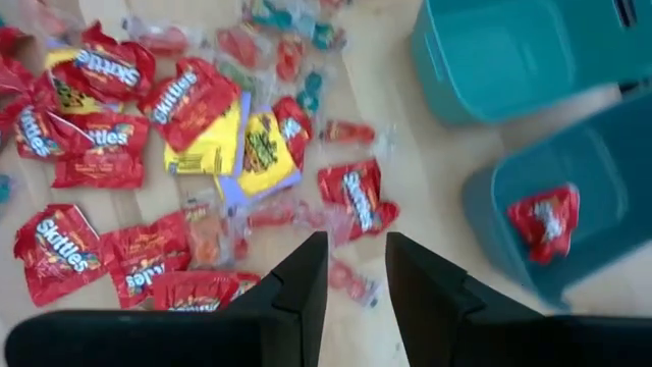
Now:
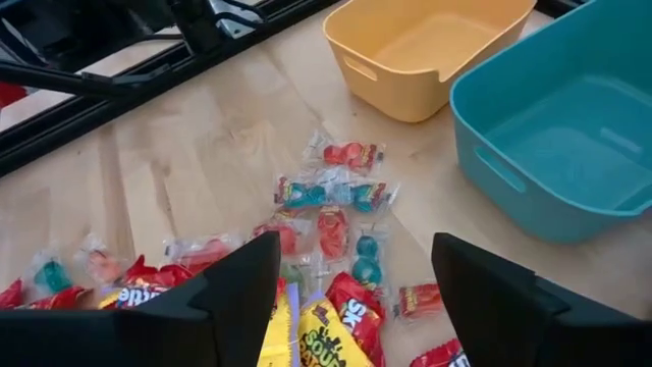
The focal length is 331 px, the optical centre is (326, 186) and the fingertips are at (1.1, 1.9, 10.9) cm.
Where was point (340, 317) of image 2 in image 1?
[280, 128]
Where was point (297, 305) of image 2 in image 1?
[248, 111]
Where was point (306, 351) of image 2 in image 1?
[248, 144]
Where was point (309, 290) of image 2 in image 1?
[258, 101]
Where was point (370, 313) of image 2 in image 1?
[303, 133]
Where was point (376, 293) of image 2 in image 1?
[311, 119]
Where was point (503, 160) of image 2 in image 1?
[440, 54]
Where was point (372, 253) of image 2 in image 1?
[316, 87]
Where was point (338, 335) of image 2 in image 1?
[275, 140]
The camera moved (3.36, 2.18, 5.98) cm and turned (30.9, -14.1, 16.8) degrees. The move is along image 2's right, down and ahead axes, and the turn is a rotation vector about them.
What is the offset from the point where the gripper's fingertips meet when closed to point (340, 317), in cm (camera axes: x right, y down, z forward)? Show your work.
In image 1: (280, 128)
Lens distortion: small
Corrected for the turn = (280, 128) rotated by (-30.9, 14.1, -16.8) degrees = (375, 315)
Shift in x = 375 - 340 = 35 px
Pixels from centre = 375 - 326 = 49 px
Depth = (focal length × move right - pixels from centre × move ahead) / shift = (331 × 3.36 - 49 × 5.98) / 35 = (1112.16 - 293.02) / 35 = 819.14 / 35 = 23.4 cm
Right of the camera = (x - centre x) × depth / focal length = (340 - 326) × 23.4 / 331 = 1.0 cm
Down from the camera = (y - centre y) × depth / focal length = (317 - 186) × 23.4 / 331 = 9.3 cm
Offset = (right, down, depth) - fingertips = (1.0, 9.3, 23.4) - (1.1, 1.9, 10.9) = (-0.1, 7.4, 12.5) cm
Between the fingers? no
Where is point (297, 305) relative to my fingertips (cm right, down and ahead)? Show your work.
In image 1: (248, 111)
Lens distortion: small
Corrected for the turn = (248, 111) rotated by (-30.9, 14.1, -16.8) degrees = (339, 307)
Shift in x = 339 - 297 = 42 px
Pixels from centre = 339 - 326 = 13 px
Depth = (focal length × move right - pixels from centre × move ahead) / shift = (331 × 3.36 - 13 × 5.98) / 42 = (1112.16 - 77.74) / 42 = 1034.42 / 42 = 24.6 cm
Right of the camera = (x - centre x) × depth / focal length = (297 - 326) × 24.6 / 331 = -2.2 cm
Down from the camera = (y - centre y) × depth / focal length = (305 - 186) × 24.6 / 331 = 8.8 cm
Offset = (right, down, depth) - fingertips = (-2.2, 8.8, 24.6) - (1.1, 1.9, 10.9) = (-3.3, 6.9, 13.7) cm
Between the fingers? no
